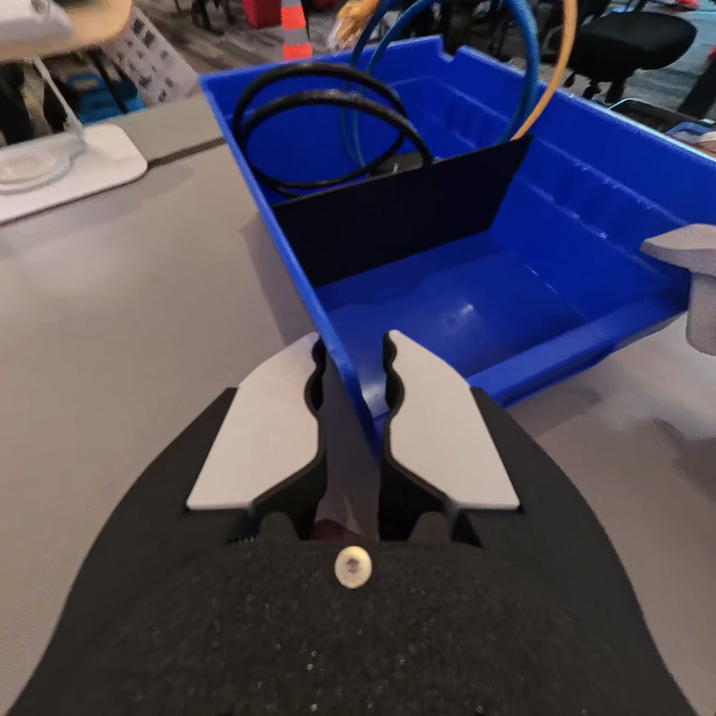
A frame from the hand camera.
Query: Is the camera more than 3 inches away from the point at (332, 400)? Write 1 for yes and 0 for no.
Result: 1
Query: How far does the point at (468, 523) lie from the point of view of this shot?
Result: 2.4 inches.
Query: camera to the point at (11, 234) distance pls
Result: 11.4 inches.
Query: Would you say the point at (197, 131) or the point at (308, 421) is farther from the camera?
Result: The point at (197, 131).
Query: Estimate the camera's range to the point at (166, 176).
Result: 13.5 inches.
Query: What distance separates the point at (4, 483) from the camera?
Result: 6.7 inches.
